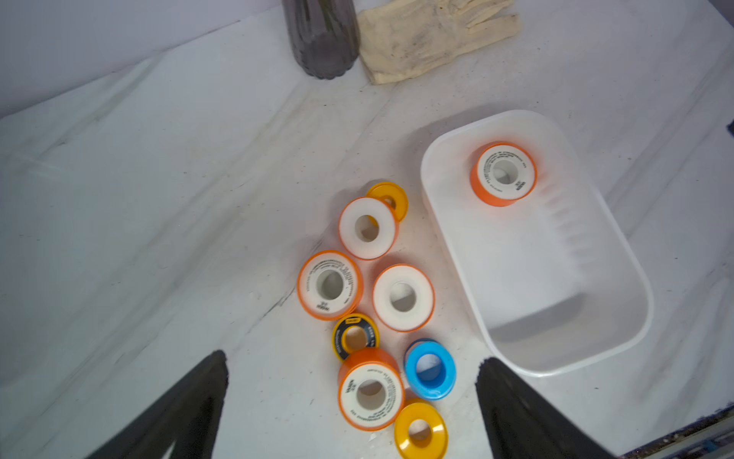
<question>Would turning the camera left swing it toward or away from the storage box @ (x=533, y=279)?</question>
<answer>Away from</answer>
<question>Pushing the storage box @ (x=533, y=279) leftward: does that bring it nearer the image centre?</question>
<answer>Yes</answer>
